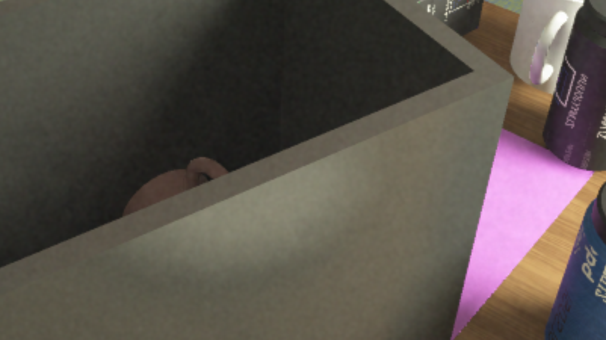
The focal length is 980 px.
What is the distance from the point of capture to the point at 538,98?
2.775 feet

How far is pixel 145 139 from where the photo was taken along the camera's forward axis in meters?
0.65

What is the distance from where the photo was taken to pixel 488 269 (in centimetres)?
70.3

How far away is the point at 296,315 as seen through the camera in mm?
526

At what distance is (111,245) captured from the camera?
0.41 metres

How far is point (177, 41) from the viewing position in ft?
2.01

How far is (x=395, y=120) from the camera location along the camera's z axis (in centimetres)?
47.6

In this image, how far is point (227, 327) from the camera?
1.622 feet
